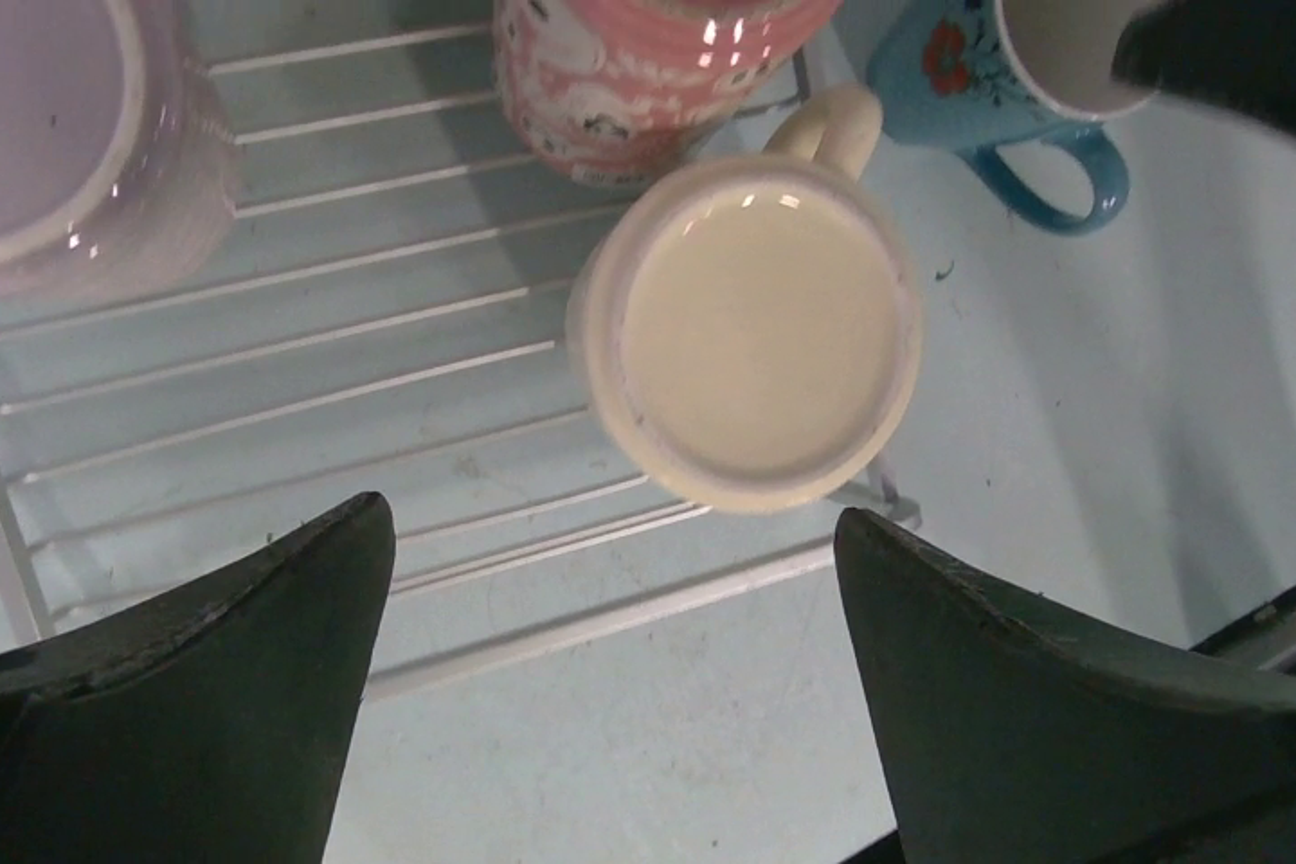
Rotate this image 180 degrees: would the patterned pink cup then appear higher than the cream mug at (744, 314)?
no
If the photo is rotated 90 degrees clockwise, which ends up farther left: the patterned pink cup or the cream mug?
the cream mug
